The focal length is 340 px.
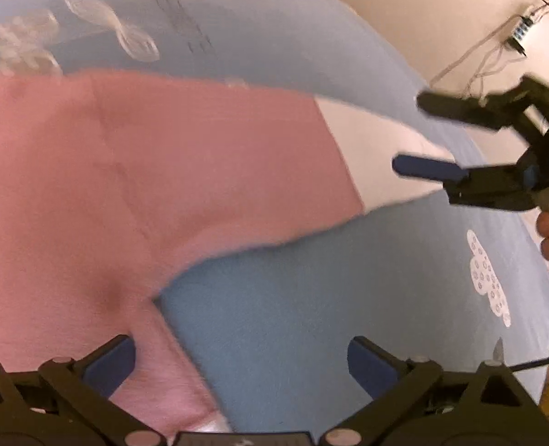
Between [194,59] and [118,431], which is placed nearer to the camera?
[118,431]

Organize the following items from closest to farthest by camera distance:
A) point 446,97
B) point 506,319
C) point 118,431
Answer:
point 118,431, point 446,97, point 506,319

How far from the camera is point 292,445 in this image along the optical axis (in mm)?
55

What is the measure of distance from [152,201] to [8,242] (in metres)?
0.082

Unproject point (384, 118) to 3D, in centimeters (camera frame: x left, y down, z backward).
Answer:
(-13.6, -12.9, -38.9)

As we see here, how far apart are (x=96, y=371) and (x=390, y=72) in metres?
0.586

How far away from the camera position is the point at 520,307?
1.279 feet

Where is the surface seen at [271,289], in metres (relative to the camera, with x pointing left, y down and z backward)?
(0.001, 0.039, -0.198)

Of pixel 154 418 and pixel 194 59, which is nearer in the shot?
pixel 154 418

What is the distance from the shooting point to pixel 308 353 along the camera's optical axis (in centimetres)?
19.0

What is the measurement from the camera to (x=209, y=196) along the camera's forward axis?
20.1 cm

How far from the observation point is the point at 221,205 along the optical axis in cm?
20.3

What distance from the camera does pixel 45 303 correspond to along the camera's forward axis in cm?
12.8

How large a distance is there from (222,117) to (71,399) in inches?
8.39

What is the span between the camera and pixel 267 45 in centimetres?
34.7

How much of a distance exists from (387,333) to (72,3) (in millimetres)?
419

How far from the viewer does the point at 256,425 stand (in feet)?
0.506

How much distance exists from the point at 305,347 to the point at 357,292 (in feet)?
0.201

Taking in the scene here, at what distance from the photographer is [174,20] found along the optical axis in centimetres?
29.7

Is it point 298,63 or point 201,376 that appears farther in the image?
point 298,63

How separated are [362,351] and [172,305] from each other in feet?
0.321

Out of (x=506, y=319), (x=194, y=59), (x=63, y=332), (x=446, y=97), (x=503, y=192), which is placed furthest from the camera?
(x=506, y=319)

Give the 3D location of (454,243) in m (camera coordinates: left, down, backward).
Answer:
(-0.199, 0.018, -0.338)
